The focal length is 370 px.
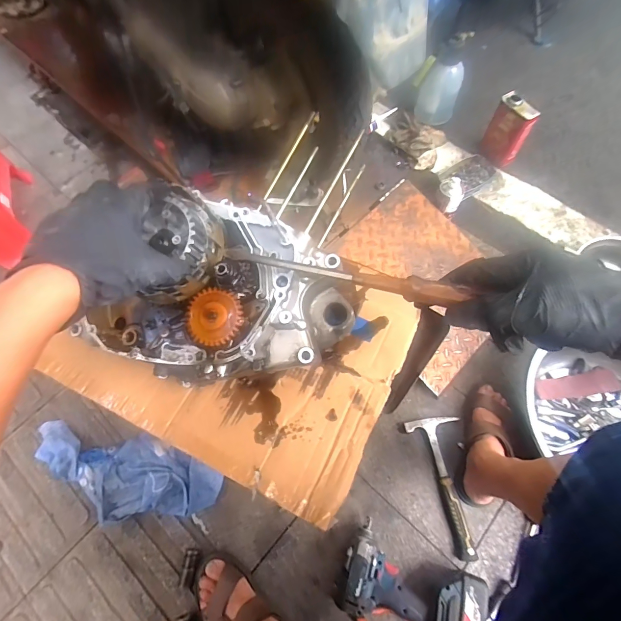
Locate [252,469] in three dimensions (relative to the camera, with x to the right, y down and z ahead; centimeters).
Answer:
(-7.4, 20.3, 46.9)

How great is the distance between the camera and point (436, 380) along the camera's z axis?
0.851m

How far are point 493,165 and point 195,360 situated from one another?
1225mm

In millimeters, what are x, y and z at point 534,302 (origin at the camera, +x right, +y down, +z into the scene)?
(158, -6, 258)

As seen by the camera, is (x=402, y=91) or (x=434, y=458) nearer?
(x=434, y=458)

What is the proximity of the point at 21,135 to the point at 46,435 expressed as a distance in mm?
1002

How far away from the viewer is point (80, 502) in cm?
75.9

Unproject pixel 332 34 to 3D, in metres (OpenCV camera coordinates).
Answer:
(0.039, -0.479, 0.633)

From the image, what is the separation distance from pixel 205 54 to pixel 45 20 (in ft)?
2.883

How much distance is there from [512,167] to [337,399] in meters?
1.285

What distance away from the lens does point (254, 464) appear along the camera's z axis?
47.2 centimetres

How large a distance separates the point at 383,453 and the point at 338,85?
2.468 ft

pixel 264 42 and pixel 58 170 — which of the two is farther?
pixel 58 170

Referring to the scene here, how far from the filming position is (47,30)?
1.163m

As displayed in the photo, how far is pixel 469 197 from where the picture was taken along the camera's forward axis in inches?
44.91

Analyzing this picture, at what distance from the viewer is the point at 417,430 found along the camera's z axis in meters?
0.808

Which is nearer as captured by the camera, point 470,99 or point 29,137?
point 29,137

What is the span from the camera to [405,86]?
46.94 inches

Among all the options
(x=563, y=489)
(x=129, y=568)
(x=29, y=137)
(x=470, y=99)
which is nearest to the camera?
(x=563, y=489)

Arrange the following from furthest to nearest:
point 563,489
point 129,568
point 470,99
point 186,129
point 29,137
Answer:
point 470,99
point 29,137
point 186,129
point 129,568
point 563,489

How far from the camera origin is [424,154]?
1194 millimetres

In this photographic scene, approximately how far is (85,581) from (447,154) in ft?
4.872

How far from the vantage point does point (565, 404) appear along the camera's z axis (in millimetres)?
818
